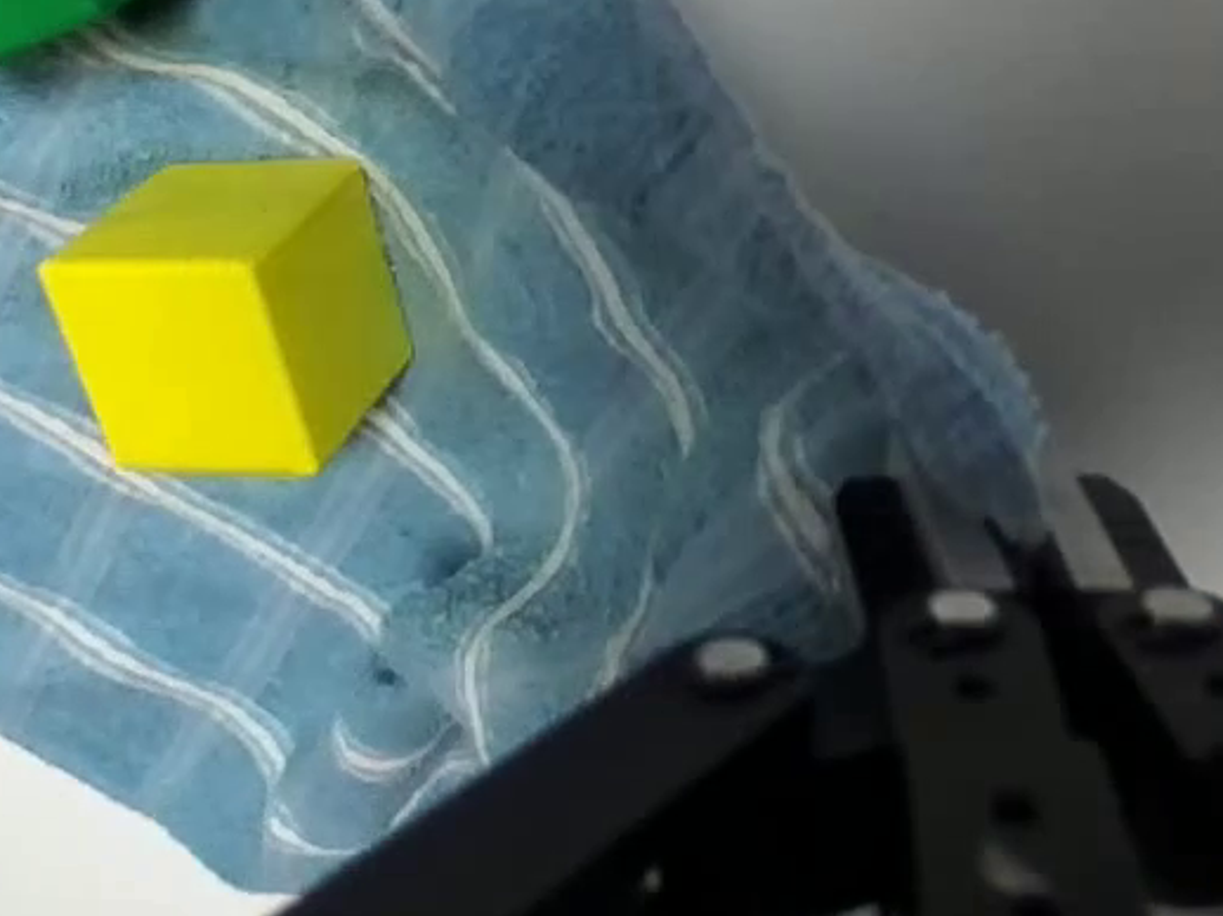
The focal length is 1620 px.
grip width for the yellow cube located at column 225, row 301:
6.6 cm.
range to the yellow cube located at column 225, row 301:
31.1 cm.
